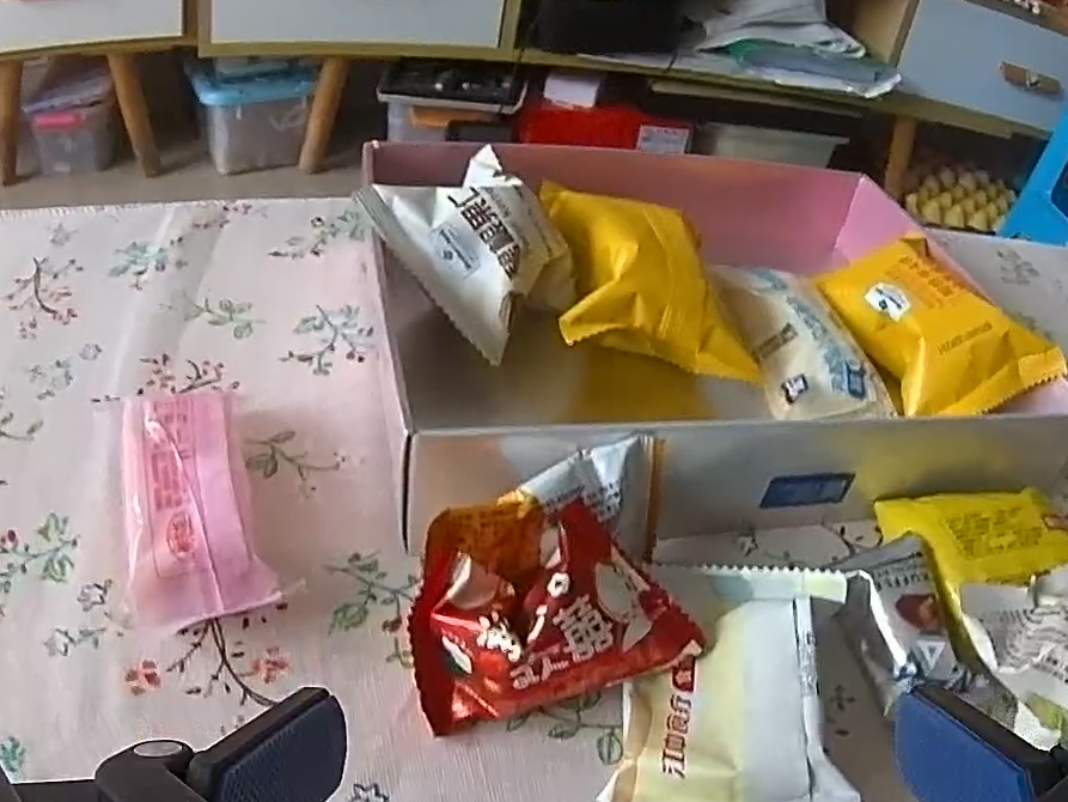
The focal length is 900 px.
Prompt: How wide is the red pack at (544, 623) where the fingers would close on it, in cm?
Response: around 5.9 centimeters

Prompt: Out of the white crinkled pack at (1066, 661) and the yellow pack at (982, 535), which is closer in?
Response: the white crinkled pack

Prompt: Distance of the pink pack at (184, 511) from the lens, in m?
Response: around 0.219 meters

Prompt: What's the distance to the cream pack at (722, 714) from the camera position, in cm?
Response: around 21.0 centimeters

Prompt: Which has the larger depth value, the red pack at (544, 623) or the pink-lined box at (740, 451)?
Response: the pink-lined box

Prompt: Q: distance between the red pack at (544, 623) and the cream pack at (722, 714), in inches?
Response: around 1.9 inches

